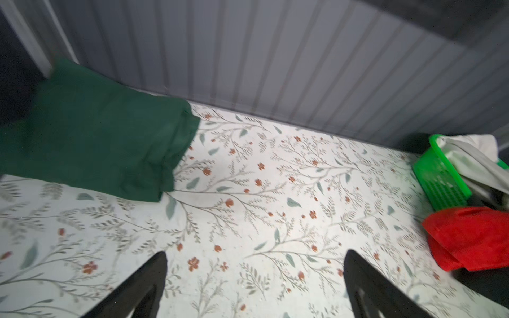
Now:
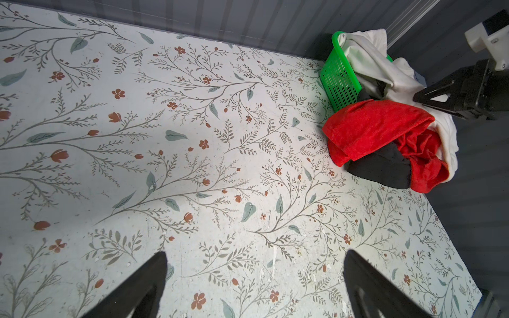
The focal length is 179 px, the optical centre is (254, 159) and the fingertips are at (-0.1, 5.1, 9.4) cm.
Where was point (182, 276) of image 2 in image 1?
out of view
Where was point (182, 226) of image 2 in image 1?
[296, 282]
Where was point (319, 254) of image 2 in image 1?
out of view
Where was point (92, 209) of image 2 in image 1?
[242, 246]
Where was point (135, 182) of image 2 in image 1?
[267, 233]
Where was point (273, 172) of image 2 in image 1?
[371, 256]
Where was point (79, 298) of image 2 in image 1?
[231, 313]
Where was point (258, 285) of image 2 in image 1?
out of view
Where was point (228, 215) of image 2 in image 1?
[332, 285]
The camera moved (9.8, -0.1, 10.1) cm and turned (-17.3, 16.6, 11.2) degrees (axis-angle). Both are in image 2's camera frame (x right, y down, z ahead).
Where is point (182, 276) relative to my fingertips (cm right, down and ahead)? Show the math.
Match in image 1: out of view, so can't triangulate
Depth by eye ≈ 21.7 cm
Right of the camera ≈ -8.8 cm
Down from the camera ≈ 13.4 cm
From the fingertips = (right, down, depth) - fingertips = (-8.8, 13.4, 21.7) - (-0.1, 5.1, 9.4) = (-8.7, 8.3, 12.3) cm
If I closed now, would that point be between the fingertips? no
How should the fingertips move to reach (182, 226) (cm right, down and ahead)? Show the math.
Match in image 1: (296, 282)
Lens distortion: small
Without the rotation = (296, 282) rotated by (17.3, -16.6, -11.2) degrees = (256, 208)
Shift in x = 256 - 182 = 74 px
Pixels from centre = 256 - 254 = 2 px
Depth = (focal length · move right - pixels from centre · move ahead) / shift = (179 · 9.8 - 2 · 10.1) / 74 = (1754.2 - 20.2) / 74 = 1734 / 74 = 23.4 cm
Right of the camera ≈ -9.5 cm
Down from the camera ≈ 8.2 cm
From the fingertips = (right, down, depth) - fingertips = (-9.5, 8.2, 23.4) - (-0.1, 5.1, 9.4) = (-9.4, 3.1, 14.0) cm
If I closed now, would that point be between the fingertips? no
